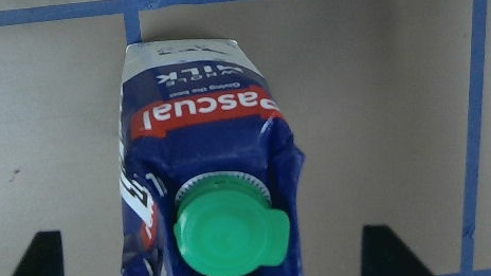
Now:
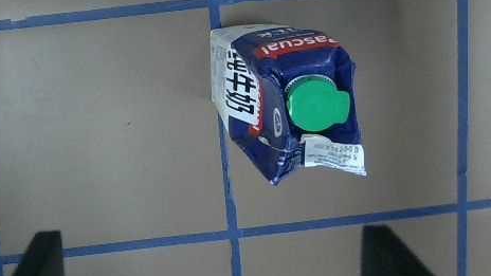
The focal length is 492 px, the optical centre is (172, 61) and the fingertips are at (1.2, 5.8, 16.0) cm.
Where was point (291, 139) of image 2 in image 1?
out of view
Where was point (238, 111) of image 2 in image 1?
[130, 194]
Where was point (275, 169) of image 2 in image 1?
out of view
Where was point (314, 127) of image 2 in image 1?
[224, 272]
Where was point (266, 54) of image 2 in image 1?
[145, 129]
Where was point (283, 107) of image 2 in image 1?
[167, 234]
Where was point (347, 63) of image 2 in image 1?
[289, 153]
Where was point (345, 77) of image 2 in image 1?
[284, 180]
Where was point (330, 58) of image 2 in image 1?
[259, 141]
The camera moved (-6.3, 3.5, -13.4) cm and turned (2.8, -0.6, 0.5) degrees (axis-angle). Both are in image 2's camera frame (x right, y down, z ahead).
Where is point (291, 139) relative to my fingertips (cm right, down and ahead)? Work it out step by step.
In image 1: out of view, so can't triangulate
Depth by eye ≈ 29.0 cm
Right of the camera = (x − centre x) × depth ÷ focal length = (291 − 172) × 29.0 ÷ 492 = 7.0 cm
Down from the camera = (y − centre y) × depth ÷ focal length = (139 − 61) × 29.0 ÷ 492 = 4.6 cm
From the fingertips = (right, down, depth) − fingertips = (7.0, 4.6, 29.0) − (1.2, 5.8, 16.0) = (5.8, -1.2, 13.0) cm
Between the fingers? no
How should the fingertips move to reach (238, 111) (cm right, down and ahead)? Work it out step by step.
In image 1: (130, 194)
Lens distortion: small
With the camera's turn undone = (130, 194) rotated by (-2.8, 0.6, -0.5) degrees = (136, 220)
Parallax in y = 220 − 111 = 109 px
Pixels from centre = 220 − 61 = 159 px
Depth = (focal length × move down − pixels from centre × move ahead) ÷ parallax = (492 × 3.5 − 159 × (-13.4)) ÷ 109 = (1722 − (-2130.6)) ÷ 109 = 3852.6 ÷ 109 = 35.3 cm
Right of the camera = (x − centre x) × depth ÷ focal length = (238 − 172) × 35.3 ÷ 492 = 4.7 cm
Down from the camera = (y − centre y) × depth ÷ focal length = (111 − 61) × 35.3 ÷ 492 = 3.6 cm
From the fingertips = (right, down, depth) − fingertips = (4.7, 3.6, 35.3) − (1.2, 5.8, 16.0) = (3.5, -2.2, 19.3) cm
Between the fingers? no
